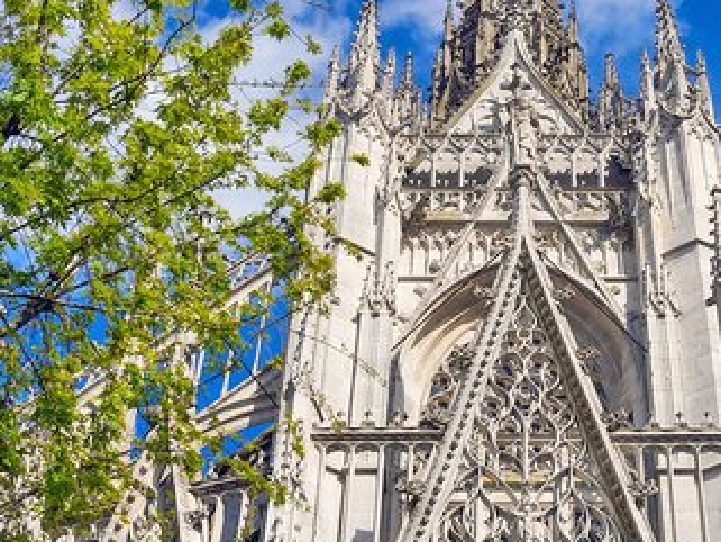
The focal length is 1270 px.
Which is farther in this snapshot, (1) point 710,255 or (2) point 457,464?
(1) point 710,255

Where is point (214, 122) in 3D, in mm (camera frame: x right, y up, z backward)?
(-1073, 1107, -9639)

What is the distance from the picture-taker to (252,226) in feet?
32.0

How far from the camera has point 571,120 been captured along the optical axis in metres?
25.3

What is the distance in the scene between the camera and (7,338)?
8.76 metres

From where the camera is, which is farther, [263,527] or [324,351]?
[324,351]

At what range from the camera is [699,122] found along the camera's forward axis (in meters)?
21.7

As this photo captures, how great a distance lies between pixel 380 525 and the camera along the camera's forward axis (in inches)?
578

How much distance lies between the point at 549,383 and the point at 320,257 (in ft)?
18.8

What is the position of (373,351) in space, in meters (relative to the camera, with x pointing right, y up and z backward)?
(0.21, -1.16, -18.38)

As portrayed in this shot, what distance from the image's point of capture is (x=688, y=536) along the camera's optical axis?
14159mm

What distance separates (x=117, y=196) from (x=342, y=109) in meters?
12.8

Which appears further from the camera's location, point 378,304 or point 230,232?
point 378,304

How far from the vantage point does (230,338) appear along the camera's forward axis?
31.5 ft

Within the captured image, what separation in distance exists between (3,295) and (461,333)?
41.9 ft

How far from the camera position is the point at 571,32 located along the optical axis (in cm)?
3340

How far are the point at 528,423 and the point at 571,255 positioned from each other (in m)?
6.35

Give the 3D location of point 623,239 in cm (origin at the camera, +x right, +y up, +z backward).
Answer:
(444, 53, -2112)

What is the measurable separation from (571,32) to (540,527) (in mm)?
21928

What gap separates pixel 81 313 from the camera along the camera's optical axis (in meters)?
9.23

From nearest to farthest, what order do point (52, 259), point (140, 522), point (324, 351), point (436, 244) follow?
1. point (52, 259)
2. point (140, 522)
3. point (324, 351)
4. point (436, 244)

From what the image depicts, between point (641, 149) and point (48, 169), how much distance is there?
14992 mm

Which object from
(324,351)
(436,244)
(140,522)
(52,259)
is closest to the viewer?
(52,259)
